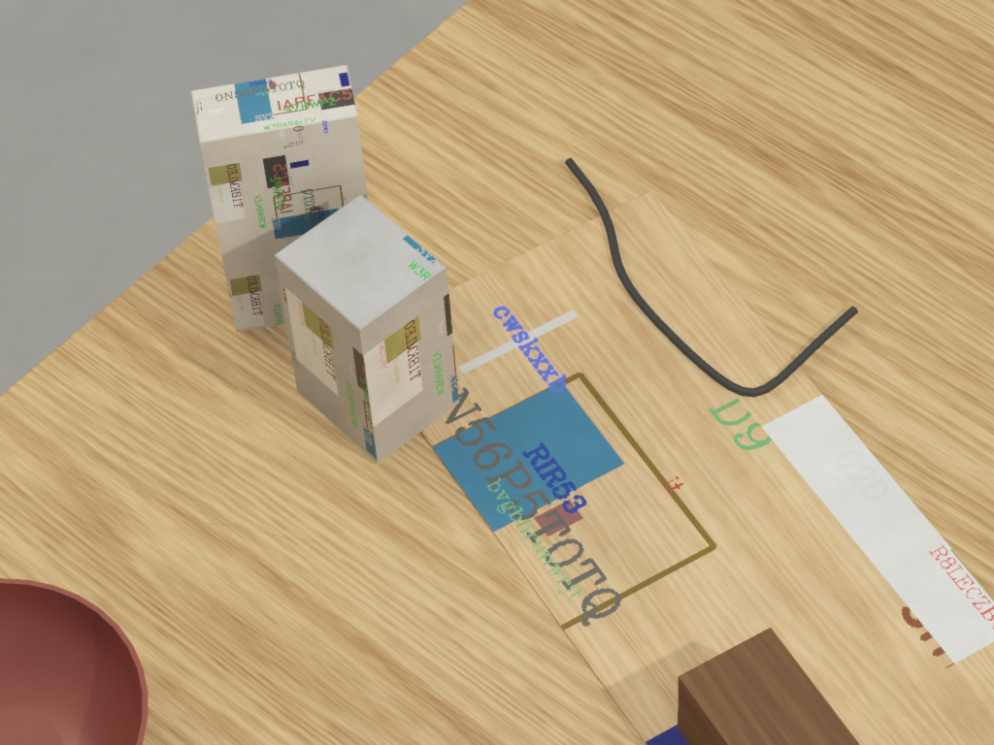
Camera-to-spot at pixel 381,272 range? 5.1 feet
Is it the box at 276,174 or the spot at pixel 172,235 that's farther from the camera? The spot at pixel 172,235
Measure the straight-line distance from the spot at pixel 381,272 to the spot at pixel 242,176. 0.3 feet
Camera distance of the spot at pixel 791,368? 5.4 feet
Give the depth of the spot at pixel 564,356 relative to the camera. 5.5 feet
